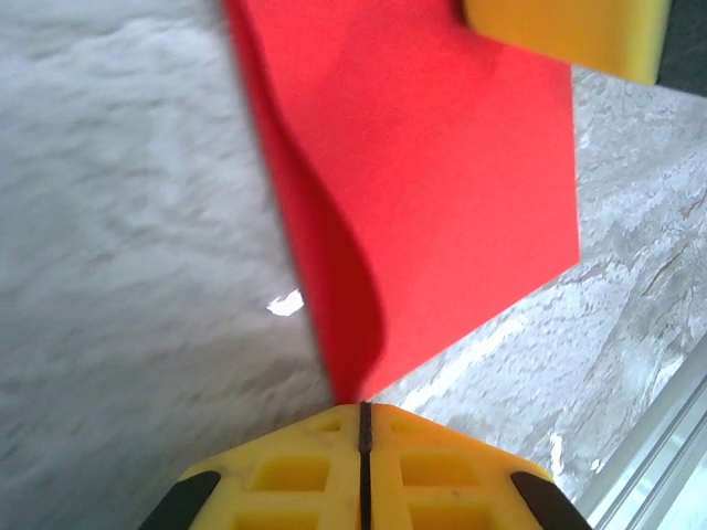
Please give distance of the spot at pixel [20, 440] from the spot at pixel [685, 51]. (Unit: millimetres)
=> 113 millimetres
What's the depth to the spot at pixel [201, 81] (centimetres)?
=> 6.6 centimetres
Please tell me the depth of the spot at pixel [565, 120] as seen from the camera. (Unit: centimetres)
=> 12.0 centimetres
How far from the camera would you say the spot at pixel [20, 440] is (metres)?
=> 0.061 metres
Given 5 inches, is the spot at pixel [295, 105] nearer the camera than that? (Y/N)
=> Y
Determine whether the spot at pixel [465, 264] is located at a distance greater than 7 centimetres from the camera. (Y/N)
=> Y
